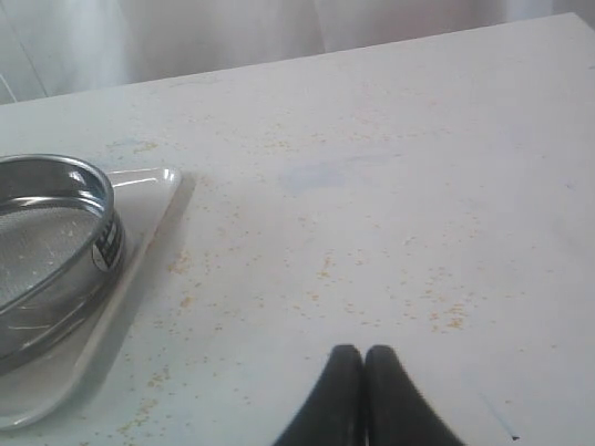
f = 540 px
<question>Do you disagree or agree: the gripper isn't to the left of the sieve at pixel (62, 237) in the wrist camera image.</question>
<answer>Agree.</answer>
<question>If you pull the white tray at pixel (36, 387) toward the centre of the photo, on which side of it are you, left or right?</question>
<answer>Right.</answer>
